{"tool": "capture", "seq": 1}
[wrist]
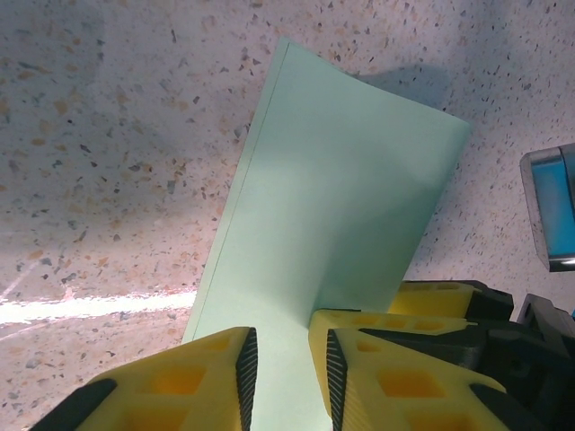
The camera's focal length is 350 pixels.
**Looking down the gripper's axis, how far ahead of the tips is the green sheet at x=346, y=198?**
63 millimetres

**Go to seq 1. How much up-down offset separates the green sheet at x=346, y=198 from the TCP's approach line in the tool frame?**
14 millimetres up

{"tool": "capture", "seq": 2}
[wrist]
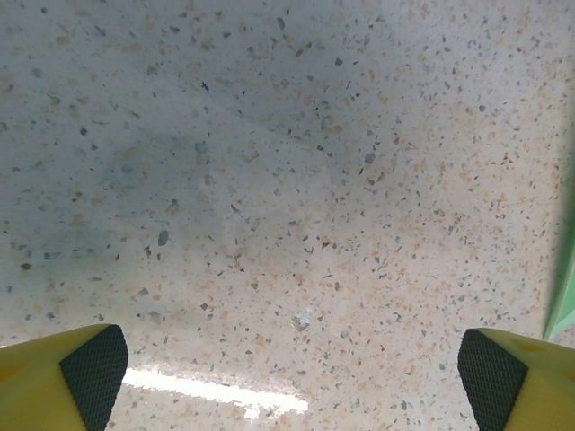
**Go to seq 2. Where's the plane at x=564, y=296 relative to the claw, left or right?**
Right

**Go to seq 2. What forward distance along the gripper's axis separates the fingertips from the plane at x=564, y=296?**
88 millimetres

